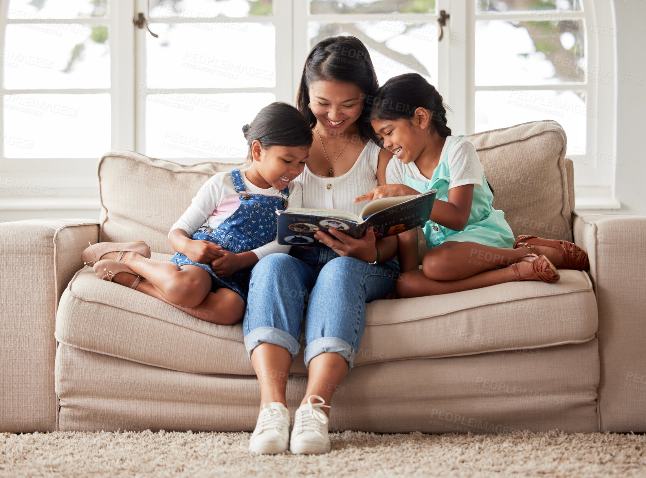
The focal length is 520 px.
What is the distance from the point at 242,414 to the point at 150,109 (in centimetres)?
199

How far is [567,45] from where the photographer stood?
9.02 feet

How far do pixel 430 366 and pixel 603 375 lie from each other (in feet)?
1.48

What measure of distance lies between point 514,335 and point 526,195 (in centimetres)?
70

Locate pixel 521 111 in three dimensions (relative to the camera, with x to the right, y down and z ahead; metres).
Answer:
(1.07, -0.69, 2.79)

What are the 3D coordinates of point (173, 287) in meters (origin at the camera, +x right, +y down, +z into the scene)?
(-0.39, 0.13, 1.34)

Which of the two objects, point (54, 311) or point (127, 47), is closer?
point (54, 311)

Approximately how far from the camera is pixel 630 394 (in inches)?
52.2

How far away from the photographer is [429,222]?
166 cm

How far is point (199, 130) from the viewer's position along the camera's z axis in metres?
2.84

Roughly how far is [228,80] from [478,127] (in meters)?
1.37

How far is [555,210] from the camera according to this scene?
5.90 feet

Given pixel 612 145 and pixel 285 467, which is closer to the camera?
pixel 285 467

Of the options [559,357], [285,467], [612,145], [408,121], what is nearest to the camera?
[285,467]

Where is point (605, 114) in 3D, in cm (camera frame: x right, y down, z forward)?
(149, -66, 273)

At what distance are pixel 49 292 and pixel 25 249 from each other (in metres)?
0.13

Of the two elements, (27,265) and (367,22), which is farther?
(367,22)

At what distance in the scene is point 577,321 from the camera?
50.1 inches

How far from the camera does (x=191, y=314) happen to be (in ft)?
4.48

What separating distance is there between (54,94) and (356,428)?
2514mm

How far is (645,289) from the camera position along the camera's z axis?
4.38 ft

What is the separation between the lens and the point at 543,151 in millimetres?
1820

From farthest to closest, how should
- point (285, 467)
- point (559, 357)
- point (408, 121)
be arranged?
point (408, 121) → point (559, 357) → point (285, 467)
